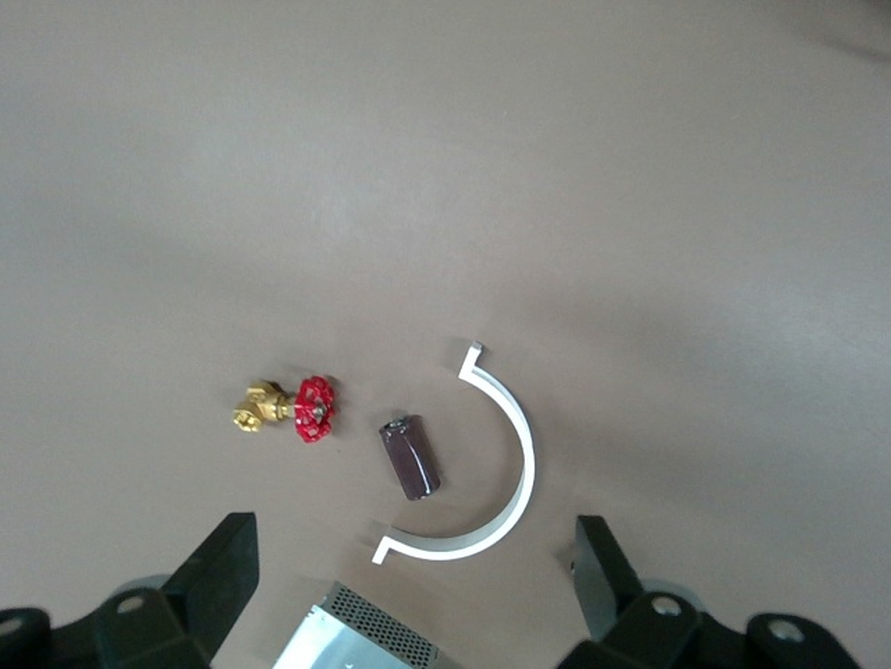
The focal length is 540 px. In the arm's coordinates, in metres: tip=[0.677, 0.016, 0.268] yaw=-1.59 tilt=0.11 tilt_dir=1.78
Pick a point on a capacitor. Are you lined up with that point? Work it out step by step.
Capacitor: pixel (409, 459)
Where the gripper would land: (470, 385)
Offset right in the picture ≈ -0.049 m
Offset up in the picture ≈ -0.059 m
Picture right, in the arm's axes = (cos(yaw), sin(yaw)) = (cos(-1.59), sin(-1.59)) = (-0.019, -1.000)
Picture up, in the arm's axes = (-sin(yaw), cos(yaw)) = (1.000, -0.019)
Move = offset right * picture right + offset up * picture up = -0.049 * (-0.019, -1.000) + (-0.059) * (1.000, -0.019) = (-0.058, 0.050) m
Goal = tip + move = (0.677, 0.016) + (-0.058, 0.050) = (0.619, 0.066) m
Distance to move = sqrt((-0.058)^2 + 0.050^2) = 0.077 m
Lined up (within 0.02 m)? 0.077 >= 0.02, so no
